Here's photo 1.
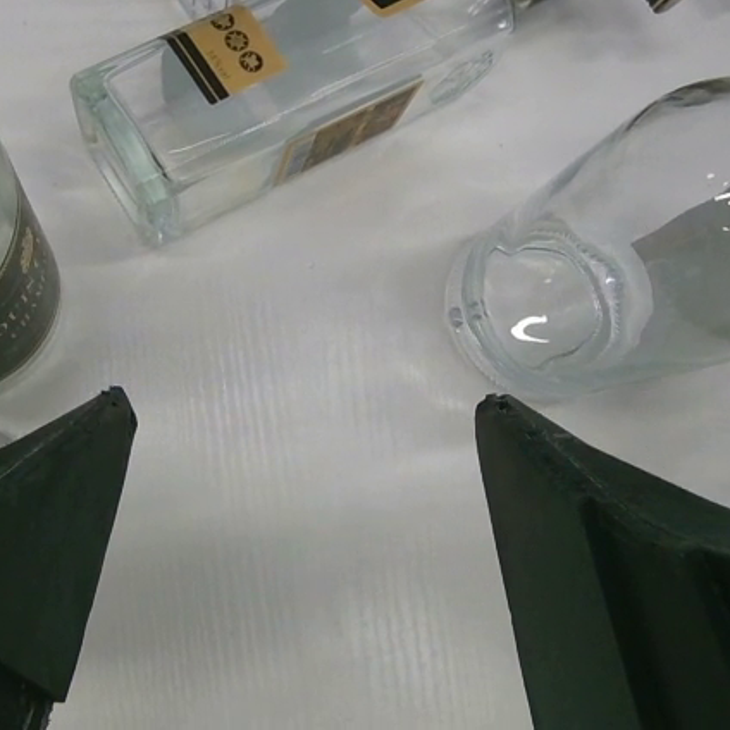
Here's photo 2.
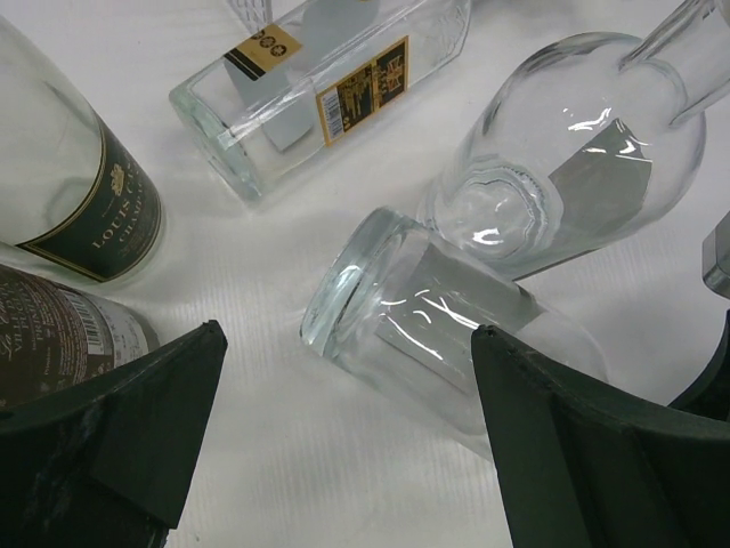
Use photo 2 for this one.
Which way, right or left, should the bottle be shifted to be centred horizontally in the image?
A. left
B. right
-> A
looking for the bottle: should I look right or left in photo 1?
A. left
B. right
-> A
